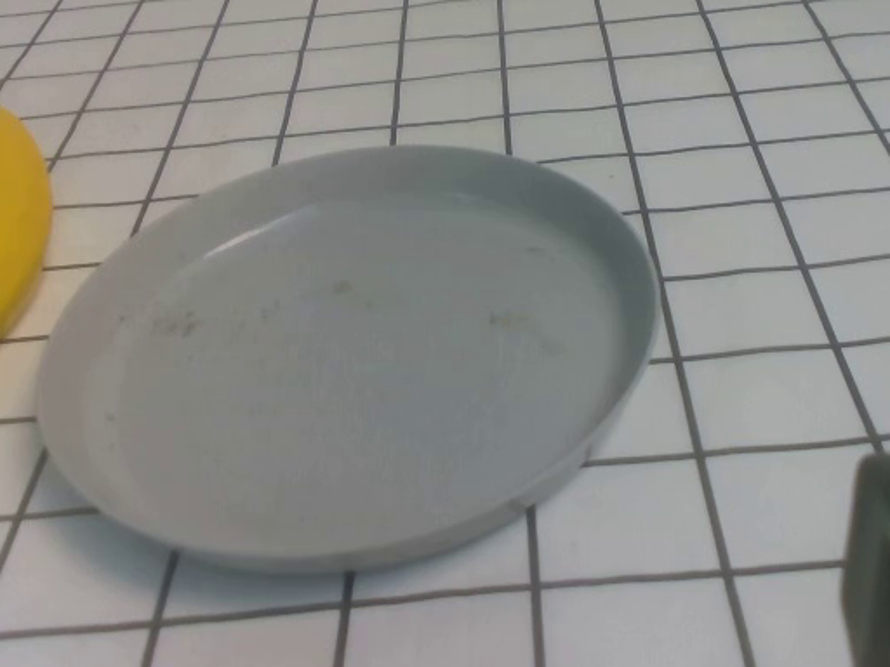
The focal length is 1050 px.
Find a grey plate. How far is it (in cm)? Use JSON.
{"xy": [346, 353], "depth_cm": 33.6}
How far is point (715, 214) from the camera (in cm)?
37.7
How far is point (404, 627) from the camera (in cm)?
26.1
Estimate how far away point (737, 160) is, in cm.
40.1
